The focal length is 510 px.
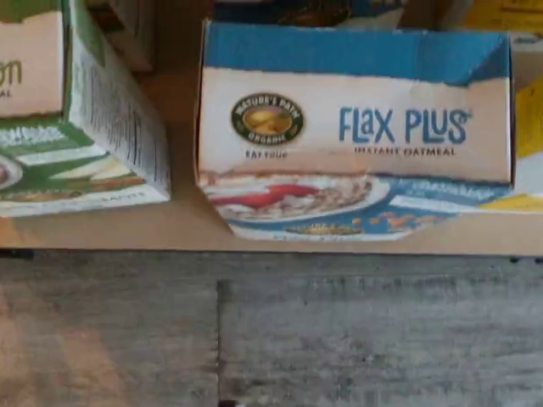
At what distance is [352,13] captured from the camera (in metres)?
0.33

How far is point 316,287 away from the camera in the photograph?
1.539 ft

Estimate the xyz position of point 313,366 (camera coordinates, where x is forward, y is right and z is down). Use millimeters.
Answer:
(462, 31, 139)

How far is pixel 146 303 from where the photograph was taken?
469 millimetres

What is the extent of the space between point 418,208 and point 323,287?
0.23 metres

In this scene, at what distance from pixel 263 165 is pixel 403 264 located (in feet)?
1.00

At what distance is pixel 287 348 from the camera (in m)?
0.46

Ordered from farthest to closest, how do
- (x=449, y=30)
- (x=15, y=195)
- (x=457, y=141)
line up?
(x=449, y=30) > (x=15, y=195) > (x=457, y=141)

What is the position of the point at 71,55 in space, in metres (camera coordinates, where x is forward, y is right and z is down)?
(0.206, -0.083, -0.063)

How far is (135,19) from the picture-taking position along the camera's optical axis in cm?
35.3

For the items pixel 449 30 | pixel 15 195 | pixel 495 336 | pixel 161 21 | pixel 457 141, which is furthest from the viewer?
pixel 495 336

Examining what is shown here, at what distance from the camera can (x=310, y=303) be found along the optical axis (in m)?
0.47

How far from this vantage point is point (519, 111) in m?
0.28

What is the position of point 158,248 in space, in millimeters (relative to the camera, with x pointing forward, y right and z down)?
(397, -93, 27)

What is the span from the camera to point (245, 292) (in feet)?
1.54

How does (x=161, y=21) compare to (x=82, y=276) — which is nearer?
(x=161, y=21)

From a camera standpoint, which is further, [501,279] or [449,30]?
[501,279]

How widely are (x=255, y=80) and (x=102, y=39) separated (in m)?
0.10

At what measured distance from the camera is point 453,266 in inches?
18.52

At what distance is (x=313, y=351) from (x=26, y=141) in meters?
0.33

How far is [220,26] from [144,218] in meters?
0.22

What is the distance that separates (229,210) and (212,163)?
6.4 cm

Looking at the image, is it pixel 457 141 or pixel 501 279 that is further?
pixel 501 279
